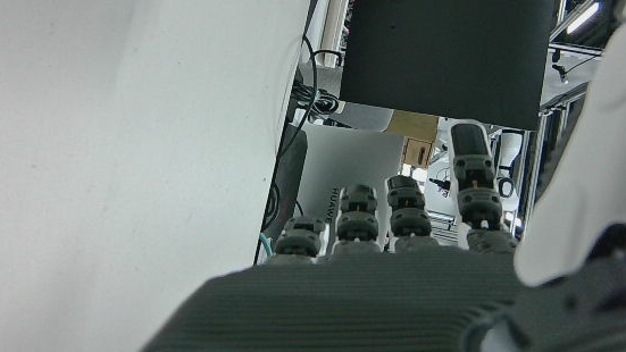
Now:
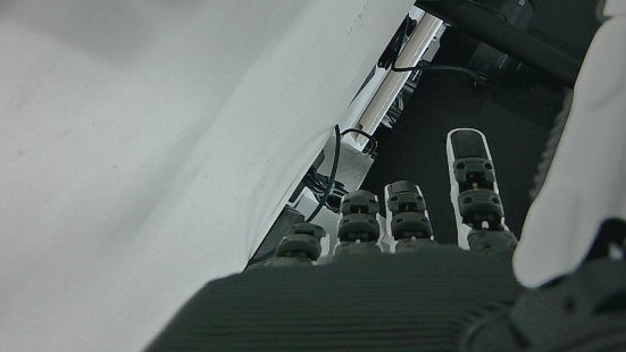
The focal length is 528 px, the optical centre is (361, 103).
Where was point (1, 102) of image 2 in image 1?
[122, 18]
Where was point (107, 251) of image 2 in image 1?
[189, 130]
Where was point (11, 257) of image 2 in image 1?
[146, 125]
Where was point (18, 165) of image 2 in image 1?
[136, 60]
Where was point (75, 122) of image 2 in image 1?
[154, 31]
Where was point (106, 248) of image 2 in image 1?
[188, 127]
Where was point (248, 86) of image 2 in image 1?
[235, 3]
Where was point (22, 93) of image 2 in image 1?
[129, 12]
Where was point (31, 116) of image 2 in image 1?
[135, 27]
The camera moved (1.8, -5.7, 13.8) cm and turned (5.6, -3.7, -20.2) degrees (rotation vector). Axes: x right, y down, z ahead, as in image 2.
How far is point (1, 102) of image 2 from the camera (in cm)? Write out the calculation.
Same point in image 1: (122, 18)
Lens distortion: small
Corrected for the turn = (122, 18) rotated by (-5.6, 3.7, 20.2) degrees = (198, 3)
Shift in x = 198 − 1 = 197 px
Pixels from centre = 198 − 361 = -163 px
Depth = (focal length × move right − pixels from centre × move ahead) ÷ shift = (528 × 1.8 − (-163) × 13.8) ÷ 197 = (950.4 − (-2249.4)) ÷ 197 = 3199.8 ÷ 197 = 16.2 cm
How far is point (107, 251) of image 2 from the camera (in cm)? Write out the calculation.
Same point in image 1: (189, 130)
Lens distortion: small
Corrected for the turn = (189, 130) rotated by (-5.6, 3.7, 20.2) degrees = (217, 126)
Shift in y = 126 − 251 = -125 px
Pixels from centre = 126 − 103 = 23 px
Depth = (focal length × move down − pixels from centre × move ahead) ÷ shift = (528 × (-5.7) − 23 × 13.8) ÷ (-125) = (-3009.6 − 317.4) ÷ (-125) = -3327 ÷ (-125) = 26.6 cm
